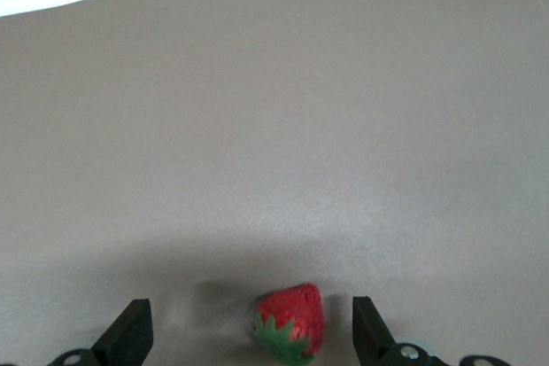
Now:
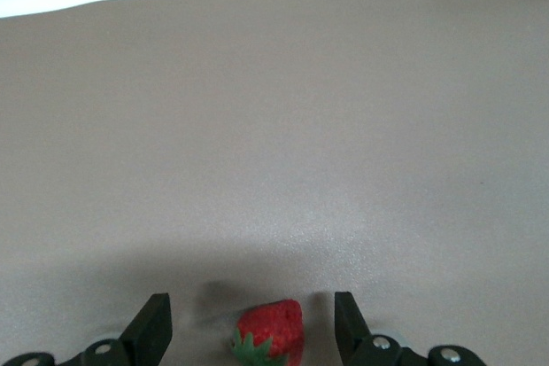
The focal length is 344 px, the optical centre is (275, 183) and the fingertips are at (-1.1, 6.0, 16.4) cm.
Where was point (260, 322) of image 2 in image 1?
[280, 306]
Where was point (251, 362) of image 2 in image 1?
[274, 344]
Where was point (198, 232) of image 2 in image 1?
[215, 220]
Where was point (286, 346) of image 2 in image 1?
[307, 328]
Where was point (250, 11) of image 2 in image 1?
out of view
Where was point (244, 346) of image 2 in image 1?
[266, 329]
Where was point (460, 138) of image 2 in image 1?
[474, 118]
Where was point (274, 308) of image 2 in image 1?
[293, 292]
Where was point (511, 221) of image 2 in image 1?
[527, 199]
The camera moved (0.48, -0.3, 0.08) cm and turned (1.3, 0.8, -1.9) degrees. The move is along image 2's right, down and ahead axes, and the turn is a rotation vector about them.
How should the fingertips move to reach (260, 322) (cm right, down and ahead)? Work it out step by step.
In image 1: (280, 306)
Lens distortion: small
With the camera's turn undone = (280, 306) rotated by (-1.3, -0.8, 1.9) degrees = (271, 315)
Shift in x = 271 - 260 = 11 px
Pixels from centre = 271 - 275 = -4 px
Depth = (focal length * move right - pixels from centre * move ahead) / shift = (344 * 0.48 - (-4) * 0.08) / 11 = (165.12 - (-0.32)) / 11 = 165.44 / 11 = 15.0 cm
Right of the camera = (x - centre x) * depth / focal length = (260 - 275) * 15.0 / 344 = -0.7 cm
Down from the camera = (y - centre y) * depth / focal length = (322 - 183) * 15.0 / 344 = 6.1 cm
From the fingertips = (right, down, depth) - fingertips = (-0.7, 6.1, 15.0) - (-1.1, 6.0, 16.4) = (0.4, 0.1, -1.4) cm
Would the fingertips close on that exact spot? yes
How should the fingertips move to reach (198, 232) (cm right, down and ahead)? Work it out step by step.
In image 1: (215, 220)
Lens distortion: small, but there's too little parallax to triangulate reliably
Depth by eye ~ 17.5 cm
Right of the camera = (x - centre x) * depth / focal length = (198 - 275) * 17.5 / 344 = -3.9 cm
Down from the camera = (y - centre y) * depth / focal length = (232 - 183) * 17.5 / 344 = 2.5 cm
From the fingertips = (right, down, depth) - fingertips = (-3.9, 2.5, 17.5) - (-1.1, 6.0, 16.4) = (-2.8, -3.5, 1.1) cm
Would the fingertips close on that exact spot? no
